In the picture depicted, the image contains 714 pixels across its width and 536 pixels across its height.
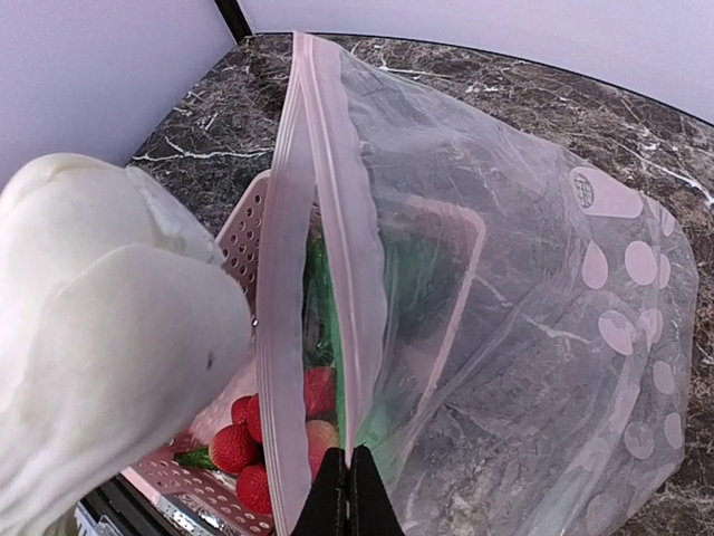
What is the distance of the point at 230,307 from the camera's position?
0.200 feet

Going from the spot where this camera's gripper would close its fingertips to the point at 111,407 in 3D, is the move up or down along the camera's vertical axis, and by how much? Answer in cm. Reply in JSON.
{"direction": "up", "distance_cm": 3.3}

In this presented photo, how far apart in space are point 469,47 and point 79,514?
0.828 meters

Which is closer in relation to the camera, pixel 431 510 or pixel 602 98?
pixel 431 510

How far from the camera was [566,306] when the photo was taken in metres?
0.282

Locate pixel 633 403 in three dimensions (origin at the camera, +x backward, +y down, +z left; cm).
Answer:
(-23.7, 11.0, -23.3)

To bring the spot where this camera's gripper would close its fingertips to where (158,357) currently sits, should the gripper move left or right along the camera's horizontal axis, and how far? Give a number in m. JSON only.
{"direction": "left", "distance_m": 0.026}

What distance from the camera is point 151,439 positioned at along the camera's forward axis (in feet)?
0.169

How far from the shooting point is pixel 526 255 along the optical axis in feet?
0.992

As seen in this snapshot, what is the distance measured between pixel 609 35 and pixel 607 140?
0.163 m

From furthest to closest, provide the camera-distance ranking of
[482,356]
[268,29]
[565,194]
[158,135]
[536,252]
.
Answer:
[268,29], [158,135], [565,194], [536,252], [482,356]

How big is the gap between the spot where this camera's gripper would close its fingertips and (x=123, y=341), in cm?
7.3

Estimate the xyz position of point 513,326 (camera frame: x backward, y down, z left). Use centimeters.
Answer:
(-28.2, 4.6, -13.3)

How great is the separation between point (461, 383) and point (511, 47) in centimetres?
48.7

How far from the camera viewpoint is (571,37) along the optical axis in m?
0.396

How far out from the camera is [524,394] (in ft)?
0.846

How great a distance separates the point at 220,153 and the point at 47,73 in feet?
1.102

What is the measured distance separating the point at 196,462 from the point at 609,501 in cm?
34.5

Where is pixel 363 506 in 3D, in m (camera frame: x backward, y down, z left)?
(-0.066, 0.047, -0.003)

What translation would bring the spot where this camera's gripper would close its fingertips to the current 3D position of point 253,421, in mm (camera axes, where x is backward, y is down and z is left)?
(-178, 65, 72)

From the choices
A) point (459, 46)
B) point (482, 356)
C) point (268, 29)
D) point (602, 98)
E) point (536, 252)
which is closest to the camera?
point (482, 356)

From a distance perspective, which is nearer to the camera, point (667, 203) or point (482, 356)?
point (482, 356)

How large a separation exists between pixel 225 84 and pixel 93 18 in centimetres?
27.3

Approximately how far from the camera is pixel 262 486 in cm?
22.2

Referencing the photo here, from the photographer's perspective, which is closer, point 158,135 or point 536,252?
point 536,252

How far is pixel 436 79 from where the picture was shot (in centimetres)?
46.6

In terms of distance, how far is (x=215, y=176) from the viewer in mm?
480
